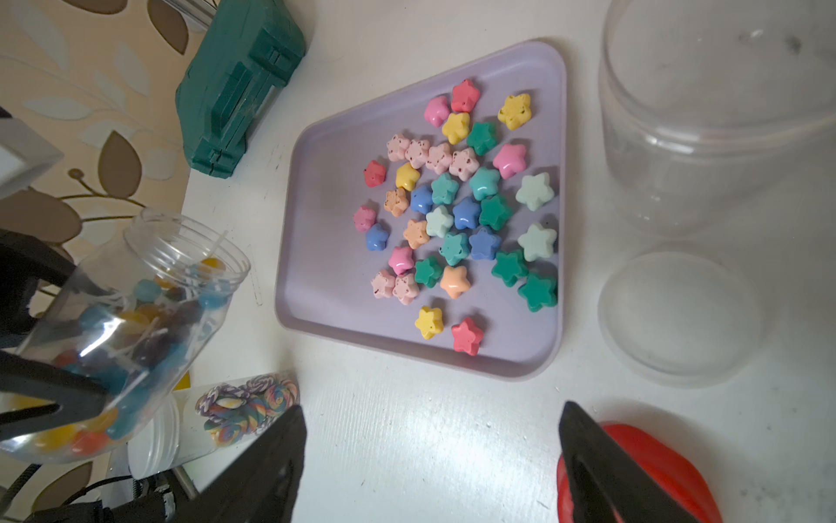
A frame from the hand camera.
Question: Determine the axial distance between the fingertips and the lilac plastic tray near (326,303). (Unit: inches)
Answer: 7.3 inches from the fingertips.

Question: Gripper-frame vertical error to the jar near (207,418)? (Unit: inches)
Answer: It's 5.3 inches down.

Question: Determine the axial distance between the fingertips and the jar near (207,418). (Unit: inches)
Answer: 3.9 inches from the fingertips.

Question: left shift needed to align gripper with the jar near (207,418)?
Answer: yes

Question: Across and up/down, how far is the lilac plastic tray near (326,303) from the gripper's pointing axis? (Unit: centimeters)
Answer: Shift 10.3 centimeters left and 8.8 centimeters down.

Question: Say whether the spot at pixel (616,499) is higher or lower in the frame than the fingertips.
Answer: In the frame, the spot at pixel (616,499) appears lower than the fingertips.

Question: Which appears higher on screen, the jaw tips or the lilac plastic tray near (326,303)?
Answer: The lilac plastic tray near (326,303) is higher in the image.

